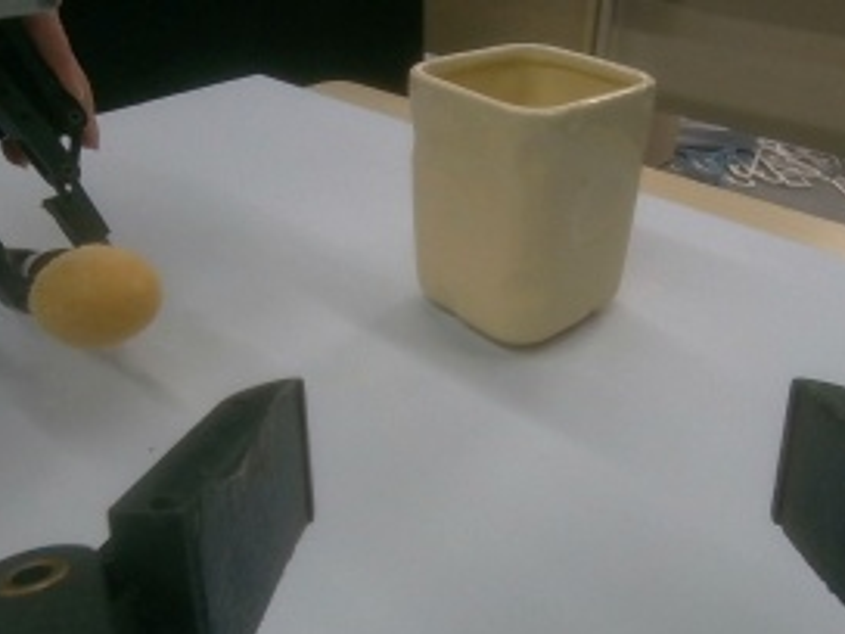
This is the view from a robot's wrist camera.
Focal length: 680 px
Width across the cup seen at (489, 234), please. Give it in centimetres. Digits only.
9.6

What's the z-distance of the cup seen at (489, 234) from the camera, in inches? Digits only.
10.9

